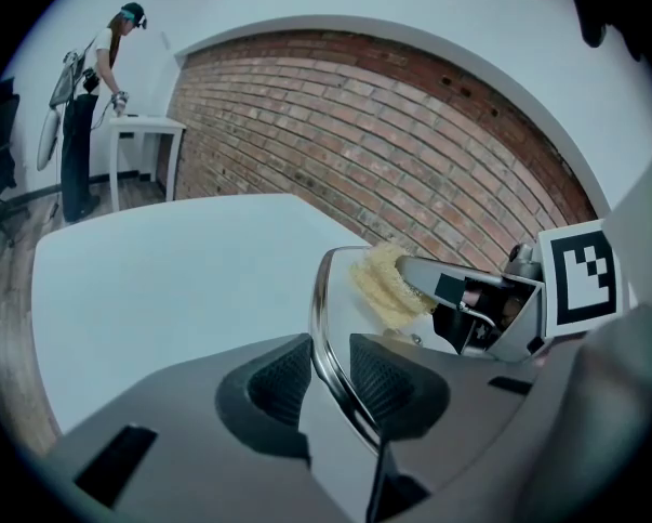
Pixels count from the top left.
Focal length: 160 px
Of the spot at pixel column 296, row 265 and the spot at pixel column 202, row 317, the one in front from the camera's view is the spot at pixel column 202, row 317.
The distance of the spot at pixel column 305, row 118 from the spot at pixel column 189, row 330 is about 74.0 cm.
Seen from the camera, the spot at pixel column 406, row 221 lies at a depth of 51.5 cm.
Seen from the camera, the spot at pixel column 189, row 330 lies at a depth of 11.1 cm.
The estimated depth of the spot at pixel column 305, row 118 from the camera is 51.3 cm.
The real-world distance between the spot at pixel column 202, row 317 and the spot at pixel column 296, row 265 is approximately 14.5 cm.
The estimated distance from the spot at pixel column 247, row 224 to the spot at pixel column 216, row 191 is 84.5 cm.
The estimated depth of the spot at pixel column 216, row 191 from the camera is 82.8 cm.
